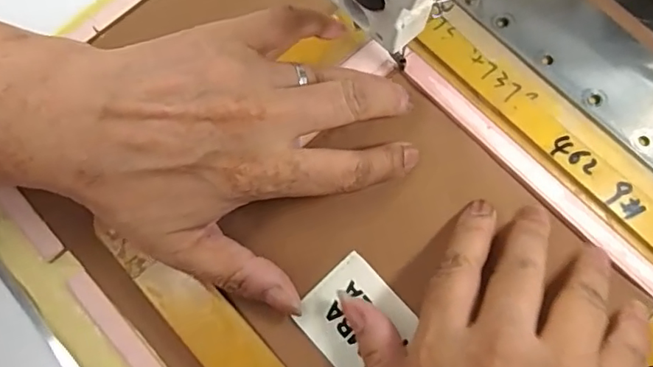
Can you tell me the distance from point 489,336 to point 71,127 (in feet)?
0.571

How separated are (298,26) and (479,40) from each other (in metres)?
0.097

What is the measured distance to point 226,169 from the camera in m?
0.216

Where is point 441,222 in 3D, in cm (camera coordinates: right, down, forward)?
(5.5, 1.9, 25.0)

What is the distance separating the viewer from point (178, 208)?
223 millimetres

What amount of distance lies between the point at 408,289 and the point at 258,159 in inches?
3.62

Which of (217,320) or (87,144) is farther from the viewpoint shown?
(217,320)

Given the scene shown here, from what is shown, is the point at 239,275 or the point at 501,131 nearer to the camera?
the point at 239,275

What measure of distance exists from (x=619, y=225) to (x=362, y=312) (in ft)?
0.414

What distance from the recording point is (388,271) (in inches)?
9.73

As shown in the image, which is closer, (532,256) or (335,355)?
(532,256)

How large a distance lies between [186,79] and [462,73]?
135mm

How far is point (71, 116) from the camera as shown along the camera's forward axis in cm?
21.2

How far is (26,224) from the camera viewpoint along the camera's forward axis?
0.868ft

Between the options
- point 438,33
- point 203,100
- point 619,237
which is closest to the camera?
point 203,100

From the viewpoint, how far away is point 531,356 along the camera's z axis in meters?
0.173

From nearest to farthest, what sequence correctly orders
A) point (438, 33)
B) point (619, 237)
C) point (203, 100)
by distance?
1. point (203, 100)
2. point (619, 237)
3. point (438, 33)

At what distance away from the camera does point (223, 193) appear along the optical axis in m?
0.222

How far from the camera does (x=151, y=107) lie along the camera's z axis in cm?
21.3

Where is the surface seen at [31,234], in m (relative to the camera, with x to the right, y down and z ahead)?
(-0.137, 0.024, 0.264)

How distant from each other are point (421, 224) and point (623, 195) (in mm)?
95

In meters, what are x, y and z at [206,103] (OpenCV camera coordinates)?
(-0.045, -0.031, 0.209)

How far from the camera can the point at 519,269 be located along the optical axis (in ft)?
0.669
